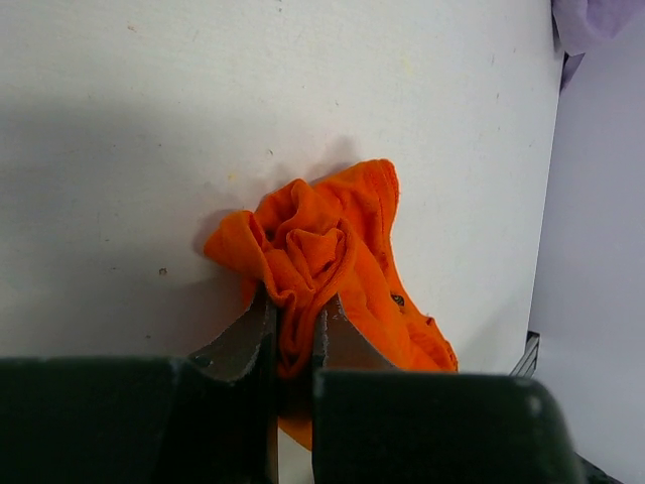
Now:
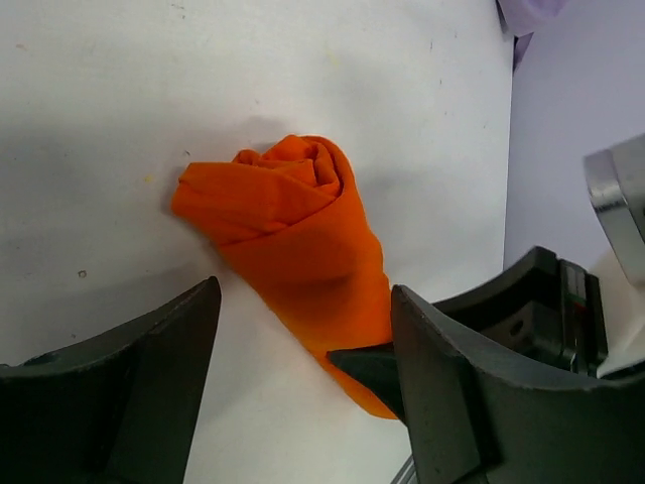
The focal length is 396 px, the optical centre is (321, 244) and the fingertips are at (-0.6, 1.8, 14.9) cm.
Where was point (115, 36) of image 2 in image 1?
[217, 24]
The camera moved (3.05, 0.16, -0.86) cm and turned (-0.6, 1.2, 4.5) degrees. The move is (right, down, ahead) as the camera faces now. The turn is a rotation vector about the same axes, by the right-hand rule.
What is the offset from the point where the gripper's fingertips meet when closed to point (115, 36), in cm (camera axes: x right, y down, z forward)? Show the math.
In image 1: (217, 24)
Lens distortion: small
Corrected for the turn = (217, 24) rotated by (0.6, -1.2, -4.5) degrees = (190, 26)
Parallax in x = 190 - 115 = 75 px
Pixels from centre = 190 - 321 = -131 px
Depth = (focal length * move right - pixels from centre * move ahead) / parallax = (396 * 3.05 - (-131) * (-0.86)) / 75 = (1207.8 - 112.66) / 75 = 1095.14 / 75 = 14.6 cm
Right of the camera ~ -7.7 cm
Down from the camera ~ -7.7 cm
Offset = (right, down, depth) - fingertips = (-7.7, -7.7, 14.6) - (-0.6, 1.8, 14.9) = (-7.1, -9.5, -0.3) cm
Is that point where the fingertips would close? no
